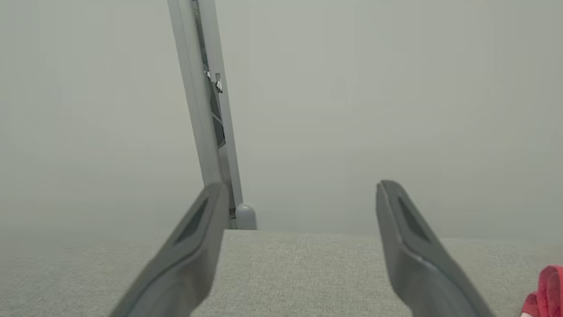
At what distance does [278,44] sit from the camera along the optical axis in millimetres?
611

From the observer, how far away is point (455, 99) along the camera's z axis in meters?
0.571

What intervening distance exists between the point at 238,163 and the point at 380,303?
0.453m

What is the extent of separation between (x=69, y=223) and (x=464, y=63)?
0.842 m

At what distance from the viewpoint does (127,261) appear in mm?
376

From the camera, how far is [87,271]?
1.191ft

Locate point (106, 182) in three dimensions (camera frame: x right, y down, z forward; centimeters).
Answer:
(-35.6, 4.9, 76.6)

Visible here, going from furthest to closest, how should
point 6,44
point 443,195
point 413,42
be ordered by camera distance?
point 6,44 > point 443,195 > point 413,42

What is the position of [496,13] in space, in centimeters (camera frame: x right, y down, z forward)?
(31.2, -21.1, 51.8)

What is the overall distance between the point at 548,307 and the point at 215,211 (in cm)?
26.0

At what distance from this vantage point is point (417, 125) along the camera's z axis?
598mm

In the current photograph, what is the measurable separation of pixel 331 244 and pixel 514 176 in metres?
0.391

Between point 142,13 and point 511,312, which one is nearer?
point 511,312

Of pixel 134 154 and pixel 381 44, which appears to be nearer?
pixel 381 44

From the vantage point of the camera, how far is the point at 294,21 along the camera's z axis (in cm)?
59.2

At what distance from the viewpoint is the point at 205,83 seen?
0.666m

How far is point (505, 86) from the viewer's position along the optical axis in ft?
1.794

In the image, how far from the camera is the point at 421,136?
0.603 m

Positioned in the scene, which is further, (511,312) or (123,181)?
(123,181)

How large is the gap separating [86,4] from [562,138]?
0.815 meters

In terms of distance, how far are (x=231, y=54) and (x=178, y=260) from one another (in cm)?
59.1

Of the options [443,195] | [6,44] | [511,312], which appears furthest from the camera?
[6,44]

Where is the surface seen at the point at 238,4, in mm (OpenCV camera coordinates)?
(-70, -250, 606)
